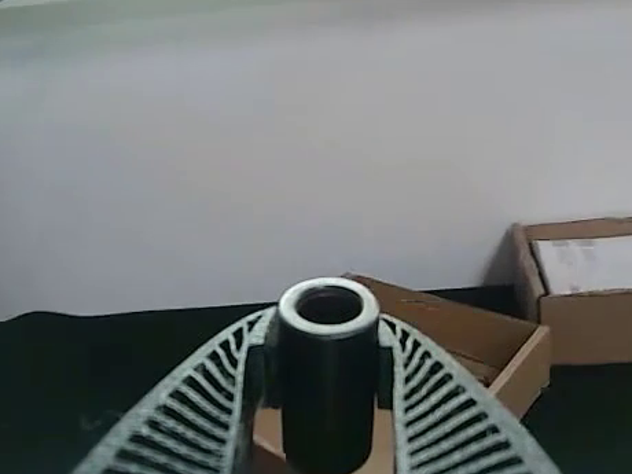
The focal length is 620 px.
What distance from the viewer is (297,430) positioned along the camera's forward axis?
0.131m

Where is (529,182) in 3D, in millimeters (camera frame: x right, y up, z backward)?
(160, 41, -460)

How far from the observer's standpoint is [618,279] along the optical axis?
1.314 ft

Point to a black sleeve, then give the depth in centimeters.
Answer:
[324, 378], 12.1 centimeters

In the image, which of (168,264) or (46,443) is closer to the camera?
(46,443)

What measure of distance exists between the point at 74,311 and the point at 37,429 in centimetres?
13.6

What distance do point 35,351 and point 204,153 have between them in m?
0.211

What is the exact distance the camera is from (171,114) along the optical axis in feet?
1.517

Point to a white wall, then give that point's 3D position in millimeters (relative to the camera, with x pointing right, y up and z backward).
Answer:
(324, 138), at (7, 73, -459)

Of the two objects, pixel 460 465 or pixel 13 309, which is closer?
pixel 460 465

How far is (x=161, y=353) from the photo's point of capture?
0.485 m

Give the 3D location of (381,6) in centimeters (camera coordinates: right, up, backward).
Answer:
(4.4, 15.5, -41.6)

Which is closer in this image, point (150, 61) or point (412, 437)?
point (412, 437)

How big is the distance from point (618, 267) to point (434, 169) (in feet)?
0.472

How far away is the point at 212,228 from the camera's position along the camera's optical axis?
1.637ft

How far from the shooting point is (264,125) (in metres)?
0.459

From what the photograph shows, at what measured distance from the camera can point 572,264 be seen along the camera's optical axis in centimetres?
42.4

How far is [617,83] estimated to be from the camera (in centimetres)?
42.4

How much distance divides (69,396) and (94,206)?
0.144m
